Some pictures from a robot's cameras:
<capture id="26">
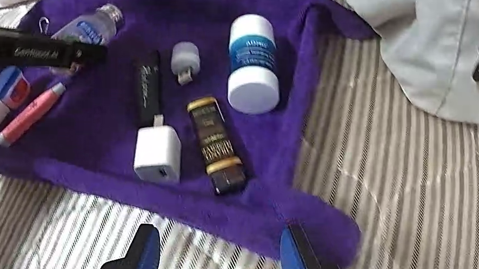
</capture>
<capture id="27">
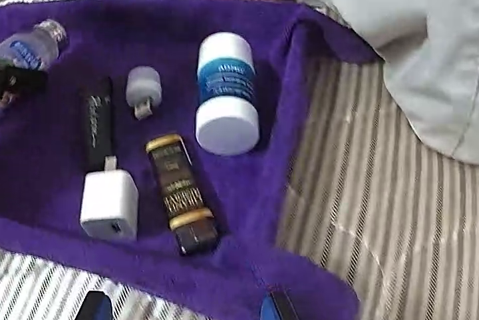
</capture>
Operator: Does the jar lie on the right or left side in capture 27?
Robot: left
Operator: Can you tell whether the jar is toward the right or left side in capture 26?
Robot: left
